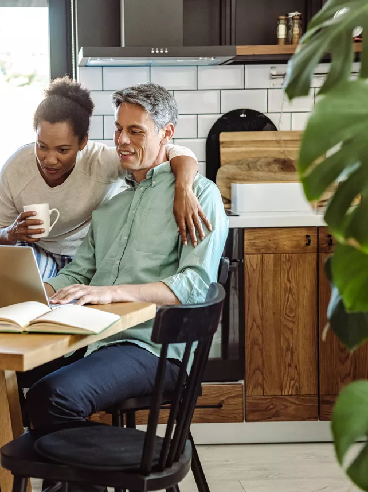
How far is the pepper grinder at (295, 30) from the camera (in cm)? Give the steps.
Endpoints: (295, 11), (295, 44)
Real span ≈ 15.0 cm
Span in the image = 44 - 11 = 33 px
Focal length ≈ 760 px
Depth = focal length * real span / span in the image = 760 * 15.0 / 33 = 345.5 cm
